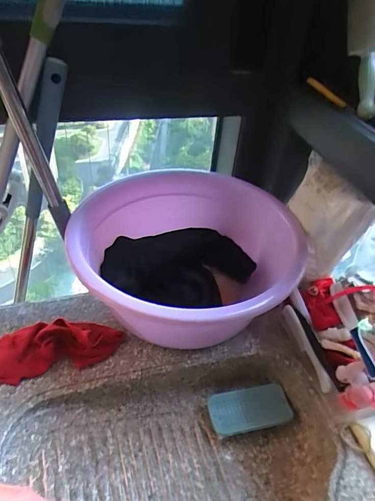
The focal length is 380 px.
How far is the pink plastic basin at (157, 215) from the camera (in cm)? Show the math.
Opposite edges: (67, 257), (307, 257)
True size parallel to the image plane ≈ 42.6 cm
Size in the image = 307 - 67 = 240 px
Distance = focal length · true size / size in the image = 380 · 42.6 / 240 = 67.5 cm
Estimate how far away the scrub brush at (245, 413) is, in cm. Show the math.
Opposite edges: (210, 419), (288, 402)
True size parallel to the image plane ≈ 13.5 cm
Size in the image = √((288 - 210)² + (419 - 402)²) = 80 px
Distance = focal length · true size / size in the image = 380 · 13.5 / 80 = 64.1 cm
